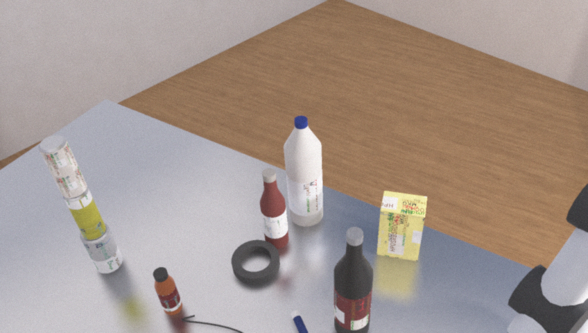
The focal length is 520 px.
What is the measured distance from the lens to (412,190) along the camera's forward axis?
8.288 feet

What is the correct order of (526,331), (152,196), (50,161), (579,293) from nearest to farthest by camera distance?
1. (579,293)
2. (526,331)
3. (50,161)
4. (152,196)

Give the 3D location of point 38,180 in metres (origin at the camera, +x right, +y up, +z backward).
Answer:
(-0.752, -0.042, -1.520)

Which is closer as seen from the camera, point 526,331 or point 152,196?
point 526,331

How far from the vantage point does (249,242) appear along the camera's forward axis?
50.04 inches

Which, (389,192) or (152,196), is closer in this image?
(389,192)

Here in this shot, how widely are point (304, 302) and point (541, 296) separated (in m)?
0.543

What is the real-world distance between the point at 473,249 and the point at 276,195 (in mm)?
497

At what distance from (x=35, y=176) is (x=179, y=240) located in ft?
1.785

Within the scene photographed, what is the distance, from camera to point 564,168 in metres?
2.576

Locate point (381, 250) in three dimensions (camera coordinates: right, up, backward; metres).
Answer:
(0.210, -0.202, -1.237)

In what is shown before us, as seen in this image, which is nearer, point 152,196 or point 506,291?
point 506,291

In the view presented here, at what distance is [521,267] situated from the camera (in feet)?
3.939

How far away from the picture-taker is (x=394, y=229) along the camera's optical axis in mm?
1175

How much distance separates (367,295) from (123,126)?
1058 mm

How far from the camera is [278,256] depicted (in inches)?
48.60

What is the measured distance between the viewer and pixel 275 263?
1218 millimetres

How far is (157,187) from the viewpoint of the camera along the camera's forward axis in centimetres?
146.9

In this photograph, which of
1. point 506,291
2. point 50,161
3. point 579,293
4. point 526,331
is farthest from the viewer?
point 506,291

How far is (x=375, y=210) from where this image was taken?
4.454 feet

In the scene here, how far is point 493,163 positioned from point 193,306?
6.396ft

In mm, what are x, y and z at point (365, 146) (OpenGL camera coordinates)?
(387, 107, -2788)

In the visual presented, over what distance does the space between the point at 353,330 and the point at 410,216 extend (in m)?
0.273
